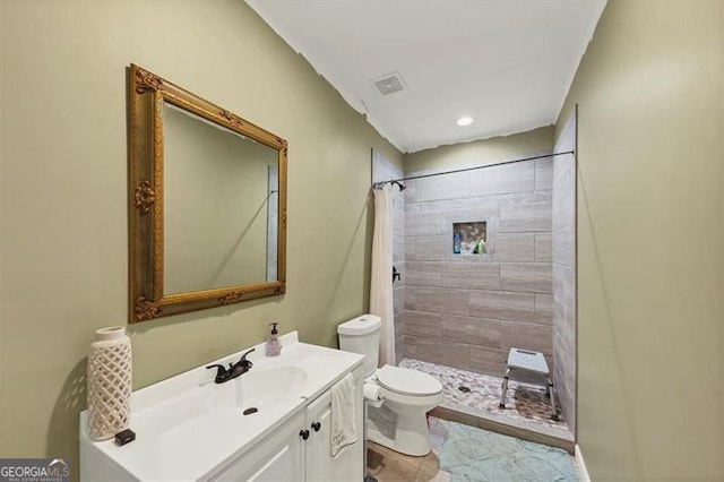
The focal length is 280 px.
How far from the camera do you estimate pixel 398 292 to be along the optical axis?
319 centimetres

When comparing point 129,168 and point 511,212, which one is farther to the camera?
point 511,212

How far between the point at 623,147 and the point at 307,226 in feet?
5.22

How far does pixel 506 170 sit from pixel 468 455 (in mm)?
2548

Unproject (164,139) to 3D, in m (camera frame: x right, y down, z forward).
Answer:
(-0.74, -0.38, 1.05)

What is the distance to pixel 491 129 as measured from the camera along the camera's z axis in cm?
288

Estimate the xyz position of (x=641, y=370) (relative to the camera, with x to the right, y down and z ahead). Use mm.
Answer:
(983, 455, 984)

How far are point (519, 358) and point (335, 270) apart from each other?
1.83 m

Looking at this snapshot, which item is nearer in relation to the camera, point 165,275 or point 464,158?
point 165,275

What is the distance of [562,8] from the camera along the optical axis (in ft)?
4.80

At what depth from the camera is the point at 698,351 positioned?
708mm

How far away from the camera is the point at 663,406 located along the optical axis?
85 centimetres

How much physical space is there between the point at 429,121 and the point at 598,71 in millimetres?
1418

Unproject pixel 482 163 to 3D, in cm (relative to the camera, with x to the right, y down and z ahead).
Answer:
(132, -85, 308)

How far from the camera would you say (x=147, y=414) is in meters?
0.93

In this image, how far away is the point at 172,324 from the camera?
1075 mm

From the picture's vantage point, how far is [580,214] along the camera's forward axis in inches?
70.2

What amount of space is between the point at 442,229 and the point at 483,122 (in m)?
1.15

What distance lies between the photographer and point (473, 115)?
2.61 meters

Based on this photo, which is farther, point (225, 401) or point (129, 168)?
point (225, 401)

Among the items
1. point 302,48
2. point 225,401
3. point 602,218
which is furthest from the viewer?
point 302,48

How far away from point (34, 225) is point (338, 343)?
168cm

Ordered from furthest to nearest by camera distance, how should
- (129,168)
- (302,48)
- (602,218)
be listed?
(302,48) → (602,218) → (129,168)
